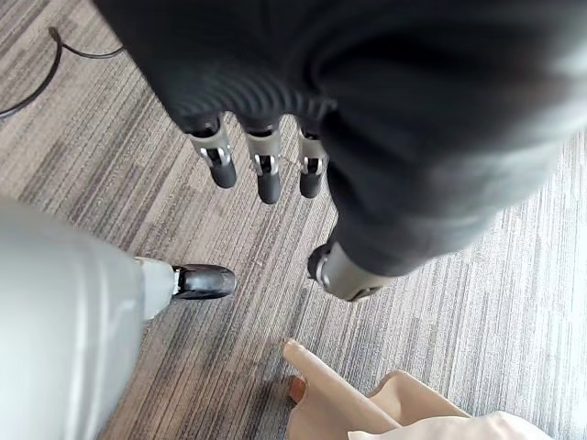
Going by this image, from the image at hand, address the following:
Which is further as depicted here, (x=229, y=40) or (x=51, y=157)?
(x=51, y=157)

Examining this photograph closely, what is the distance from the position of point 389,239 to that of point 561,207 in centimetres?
158.2

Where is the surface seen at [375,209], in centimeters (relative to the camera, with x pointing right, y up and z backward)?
(1.6, 0.4, -6.0)

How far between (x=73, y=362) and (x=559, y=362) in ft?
4.747

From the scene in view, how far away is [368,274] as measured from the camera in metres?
0.083

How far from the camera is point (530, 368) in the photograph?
0.941 metres

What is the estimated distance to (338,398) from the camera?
16.88 inches

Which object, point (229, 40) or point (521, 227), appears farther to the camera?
point (521, 227)

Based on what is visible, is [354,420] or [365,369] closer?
[354,420]

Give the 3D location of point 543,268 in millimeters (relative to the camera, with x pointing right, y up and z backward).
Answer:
(929, -150, -1064)

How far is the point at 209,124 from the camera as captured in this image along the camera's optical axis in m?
0.099

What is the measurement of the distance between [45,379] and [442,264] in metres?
0.892

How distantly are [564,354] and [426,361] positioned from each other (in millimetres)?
727

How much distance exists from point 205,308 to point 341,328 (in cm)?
31.6

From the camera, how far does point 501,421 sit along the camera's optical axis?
0.290 meters

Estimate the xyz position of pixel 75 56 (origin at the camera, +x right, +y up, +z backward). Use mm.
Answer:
(-435, 332, -524)

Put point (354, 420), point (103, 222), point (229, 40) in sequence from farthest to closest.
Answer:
point (103, 222)
point (354, 420)
point (229, 40)

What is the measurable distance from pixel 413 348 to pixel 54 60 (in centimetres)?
102.0

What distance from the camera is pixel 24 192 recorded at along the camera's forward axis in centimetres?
46.3

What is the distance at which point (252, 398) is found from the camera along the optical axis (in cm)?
55.6

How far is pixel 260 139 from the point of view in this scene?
0.448 ft

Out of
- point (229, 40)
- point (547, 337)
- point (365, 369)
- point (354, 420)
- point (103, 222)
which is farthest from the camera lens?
point (547, 337)

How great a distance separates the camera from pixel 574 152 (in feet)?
4.352
